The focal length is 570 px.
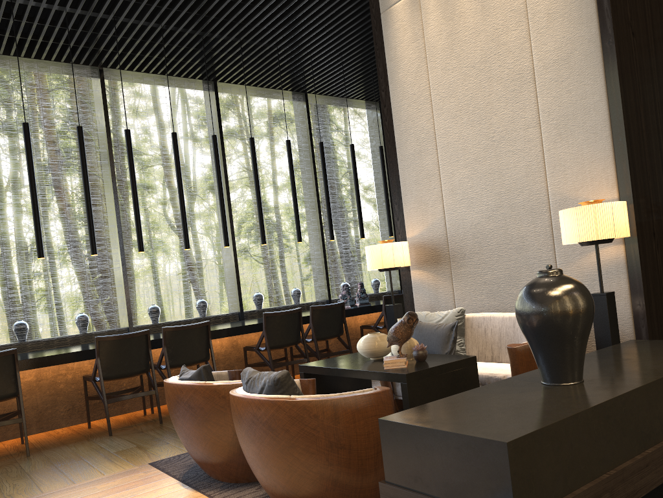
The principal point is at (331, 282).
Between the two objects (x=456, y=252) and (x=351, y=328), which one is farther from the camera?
(x=351, y=328)

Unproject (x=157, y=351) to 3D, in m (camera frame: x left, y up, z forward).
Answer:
(1.78, -0.70, 5.86)

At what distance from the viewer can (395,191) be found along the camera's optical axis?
5.18 m

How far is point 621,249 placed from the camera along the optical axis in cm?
362

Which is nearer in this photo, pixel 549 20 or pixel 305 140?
pixel 549 20

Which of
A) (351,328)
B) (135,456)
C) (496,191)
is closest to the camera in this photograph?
(135,456)

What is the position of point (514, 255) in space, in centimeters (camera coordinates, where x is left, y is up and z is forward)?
(-136, 21, 425)

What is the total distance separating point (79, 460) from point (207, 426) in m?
1.58

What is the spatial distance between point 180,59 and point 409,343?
17.0 ft

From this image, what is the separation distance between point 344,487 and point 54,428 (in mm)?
3885

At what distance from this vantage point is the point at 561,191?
3.91m

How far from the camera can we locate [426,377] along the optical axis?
312 centimetres

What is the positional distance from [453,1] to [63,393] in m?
4.79

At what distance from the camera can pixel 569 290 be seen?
2.27m

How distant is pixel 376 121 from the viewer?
9584 millimetres

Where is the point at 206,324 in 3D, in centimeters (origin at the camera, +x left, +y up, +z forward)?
(117, -39, 534)

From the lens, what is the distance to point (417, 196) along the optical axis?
498 cm

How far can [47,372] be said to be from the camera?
17.2ft

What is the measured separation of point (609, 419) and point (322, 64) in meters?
6.73

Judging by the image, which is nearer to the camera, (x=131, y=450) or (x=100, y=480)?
(x=100, y=480)

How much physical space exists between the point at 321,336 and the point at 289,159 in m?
2.27

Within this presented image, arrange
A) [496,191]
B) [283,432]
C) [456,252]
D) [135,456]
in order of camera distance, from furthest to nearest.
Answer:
1. [456,252]
2. [496,191]
3. [135,456]
4. [283,432]

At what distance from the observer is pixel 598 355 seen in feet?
9.53
